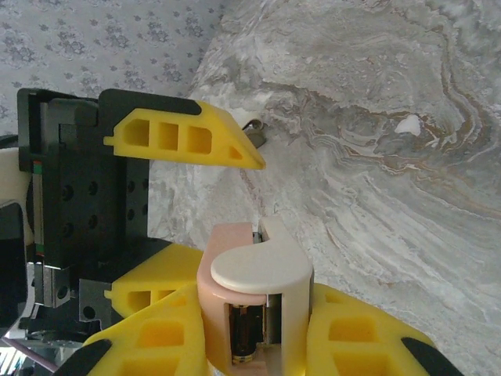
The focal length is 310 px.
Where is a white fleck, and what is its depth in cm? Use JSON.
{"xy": [411, 124], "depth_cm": 24.7}
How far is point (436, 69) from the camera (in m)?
0.247
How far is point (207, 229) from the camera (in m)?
0.418
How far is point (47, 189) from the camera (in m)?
0.124
